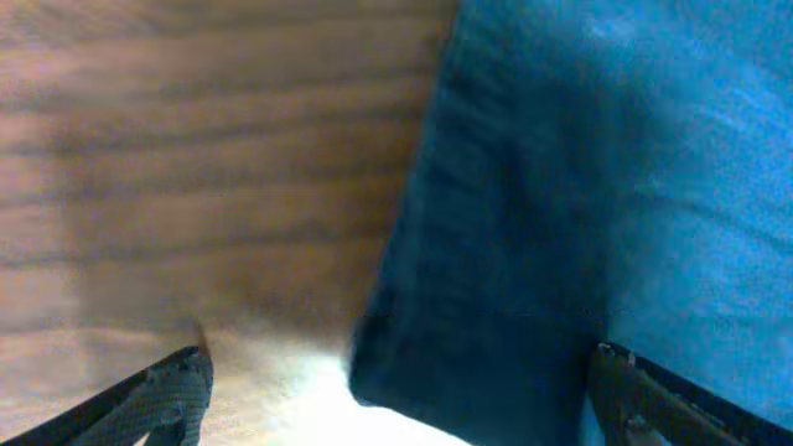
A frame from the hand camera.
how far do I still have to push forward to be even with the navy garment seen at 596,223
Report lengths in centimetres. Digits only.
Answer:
1.9
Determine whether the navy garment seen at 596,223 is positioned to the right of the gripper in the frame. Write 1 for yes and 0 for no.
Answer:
1
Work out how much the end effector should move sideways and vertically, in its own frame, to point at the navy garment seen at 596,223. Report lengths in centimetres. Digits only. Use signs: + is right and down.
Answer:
[5.0, -2.8]
